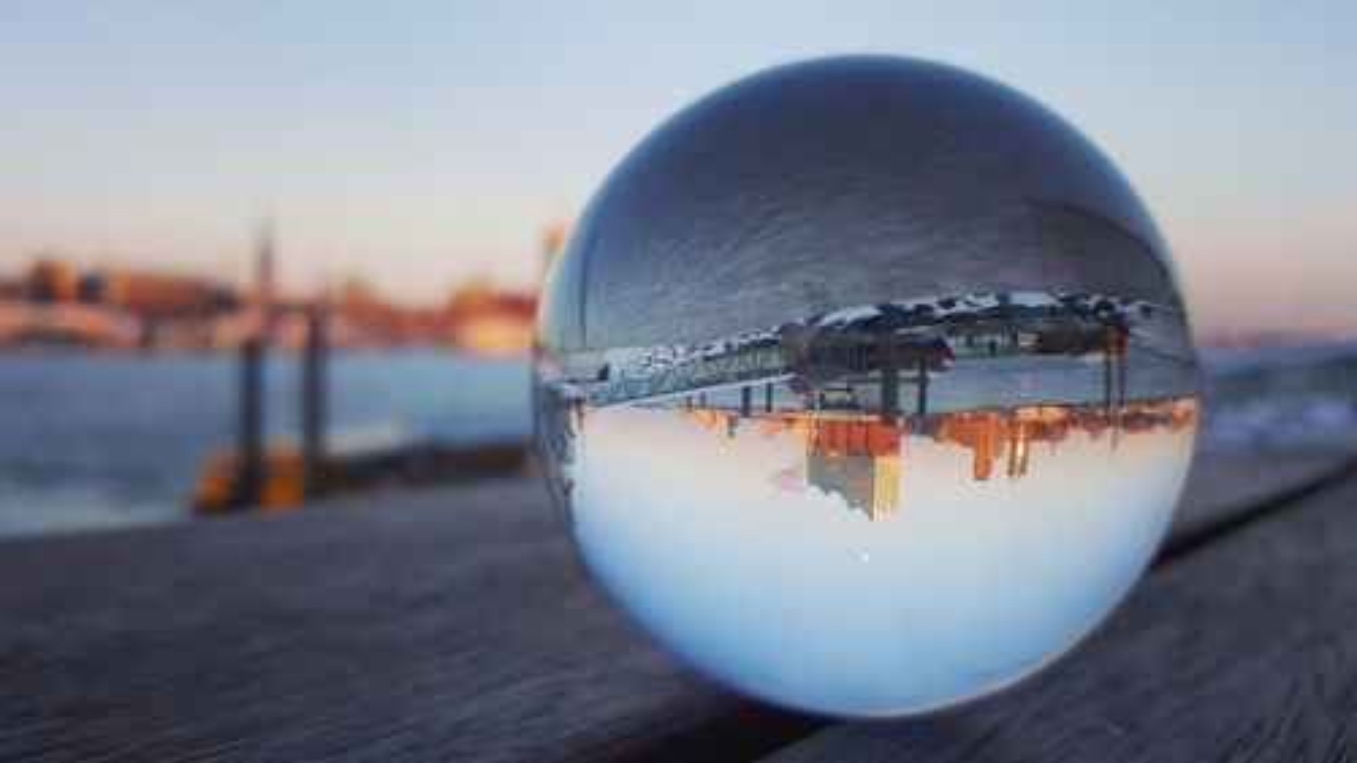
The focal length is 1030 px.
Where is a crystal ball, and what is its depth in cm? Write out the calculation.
Position in the image: (867, 384)
Edge pixels: (563, 248), (1165, 525)
Span in pixels = √((1165 − 563)² + (525 − 248)²) = 663 px
Physical span ≈ 8.0 cm
Distance = focal length × physical span ÷ span in pixels = 1030 × 8.0 ÷ 663 = 12.4 cm
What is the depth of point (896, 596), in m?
0.12
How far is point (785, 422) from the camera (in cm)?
11.8
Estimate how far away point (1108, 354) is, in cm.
12.4
